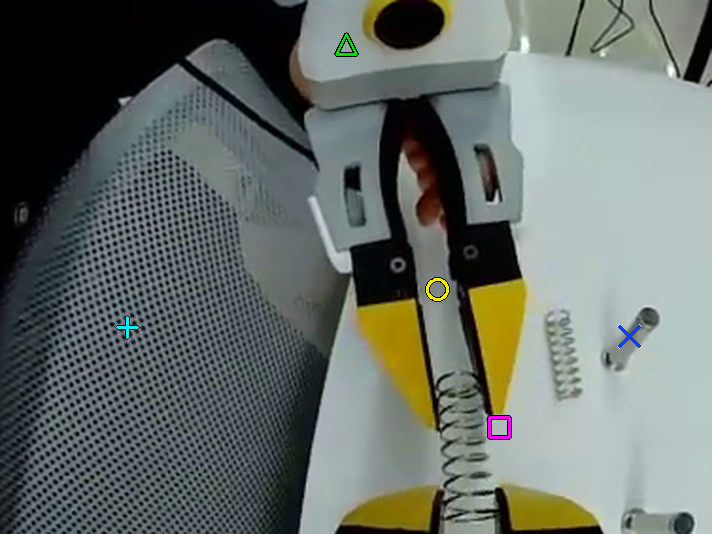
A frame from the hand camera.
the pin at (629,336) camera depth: 0.164 m.
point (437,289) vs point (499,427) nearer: Point (499,427).
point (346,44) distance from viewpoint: 0.119 m.
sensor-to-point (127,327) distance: 0.176 m.
